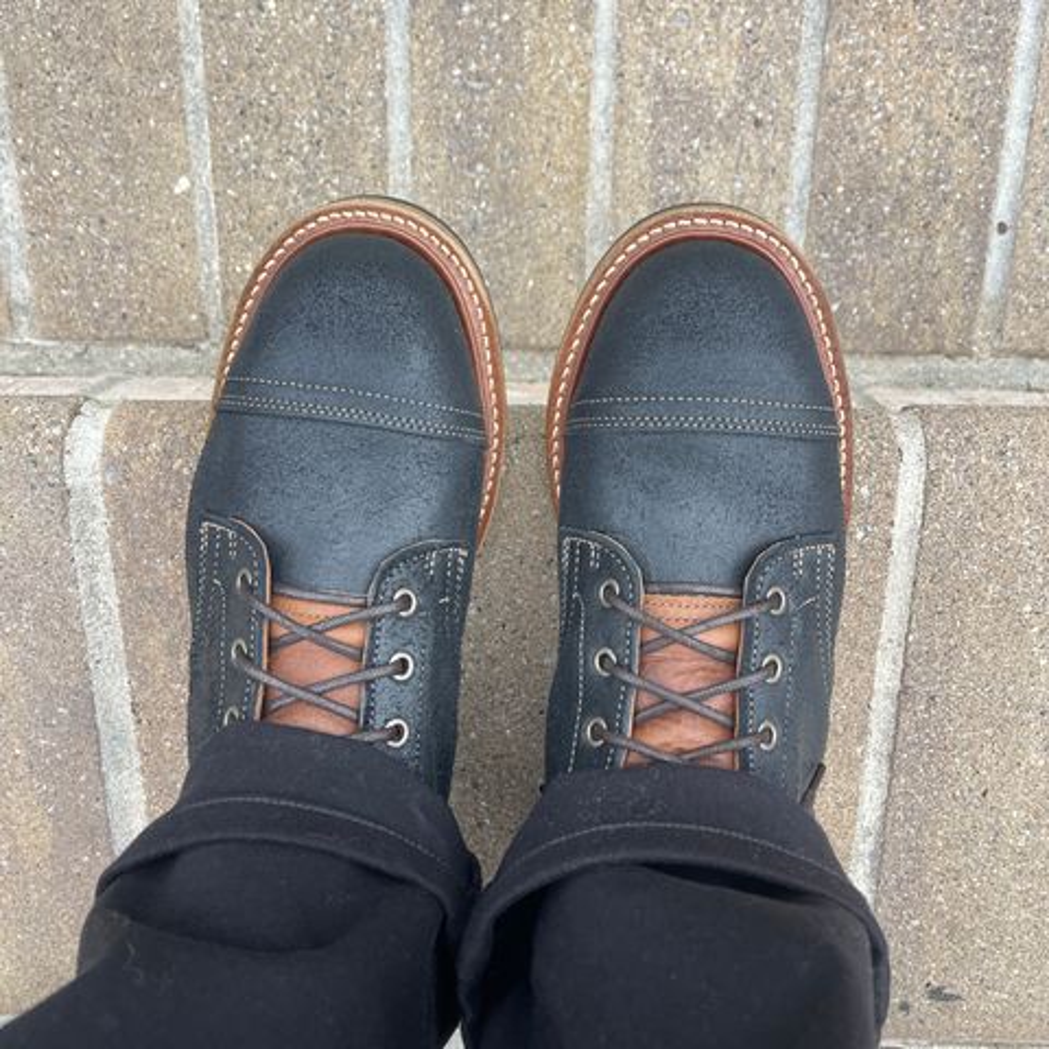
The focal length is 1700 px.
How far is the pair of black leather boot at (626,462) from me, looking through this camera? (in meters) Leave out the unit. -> 0.658
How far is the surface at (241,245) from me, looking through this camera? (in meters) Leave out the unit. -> 0.680
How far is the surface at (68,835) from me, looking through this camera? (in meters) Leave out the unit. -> 0.735
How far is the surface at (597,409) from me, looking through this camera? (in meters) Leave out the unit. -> 0.663
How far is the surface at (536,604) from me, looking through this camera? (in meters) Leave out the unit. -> 0.688
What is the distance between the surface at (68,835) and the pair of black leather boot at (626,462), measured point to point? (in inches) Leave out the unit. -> 11.6
